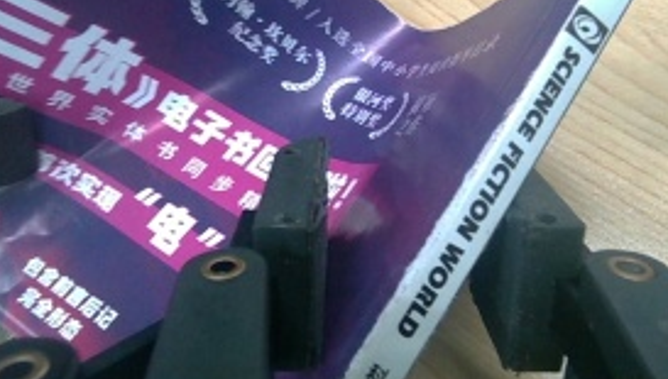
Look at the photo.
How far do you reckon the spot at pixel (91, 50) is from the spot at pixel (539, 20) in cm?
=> 11.2
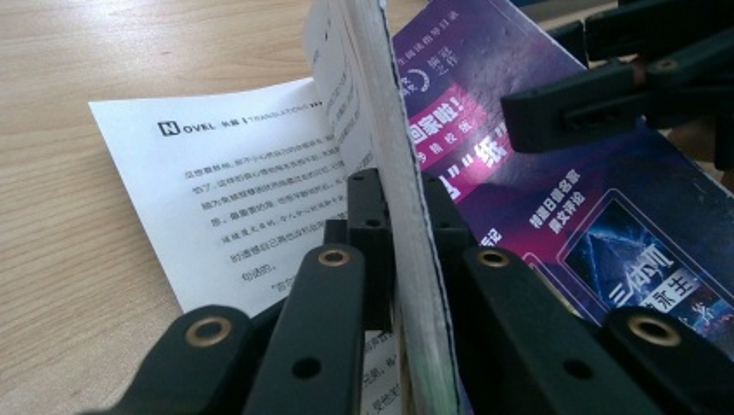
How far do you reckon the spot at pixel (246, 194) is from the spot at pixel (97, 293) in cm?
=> 5.4
